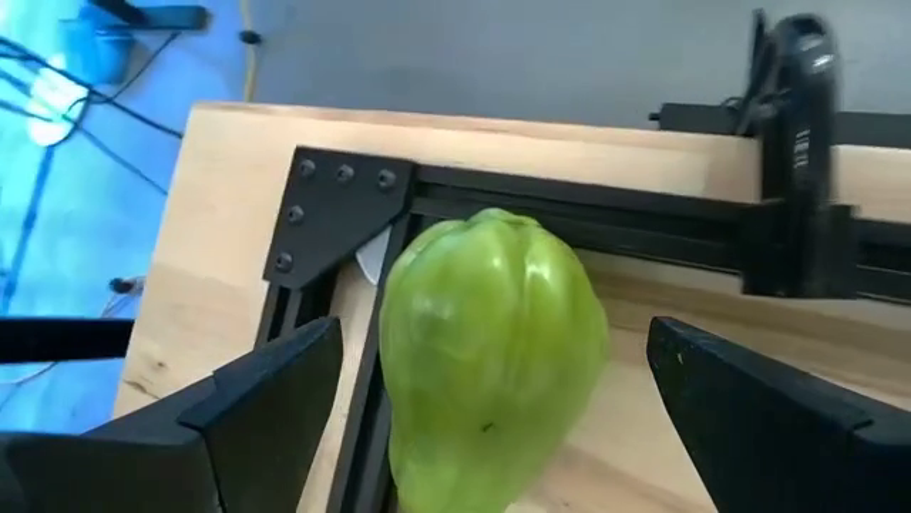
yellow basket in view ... No
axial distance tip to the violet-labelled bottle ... Not in frame
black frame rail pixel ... (598, 214)
